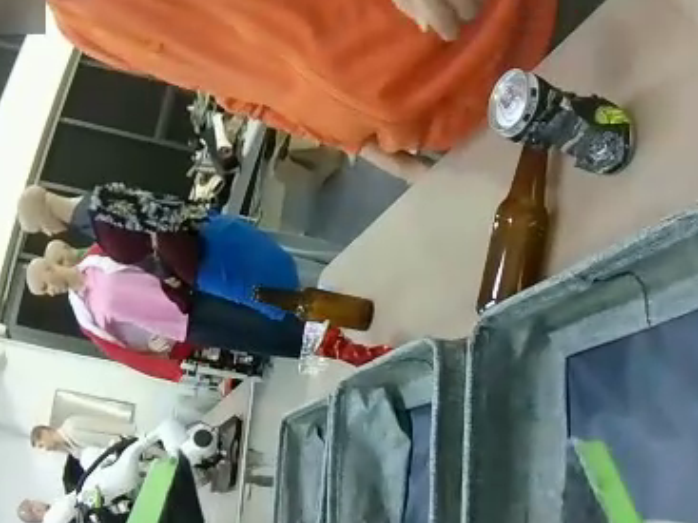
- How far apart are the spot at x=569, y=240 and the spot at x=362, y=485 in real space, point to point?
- approximately 40.8 cm
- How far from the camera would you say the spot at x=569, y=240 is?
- approximately 63.0 cm
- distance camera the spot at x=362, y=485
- approximately 82.7 cm
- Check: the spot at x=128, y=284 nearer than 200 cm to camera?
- no
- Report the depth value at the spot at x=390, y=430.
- approximately 84.5 cm
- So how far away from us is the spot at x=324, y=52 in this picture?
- approximately 81.4 cm
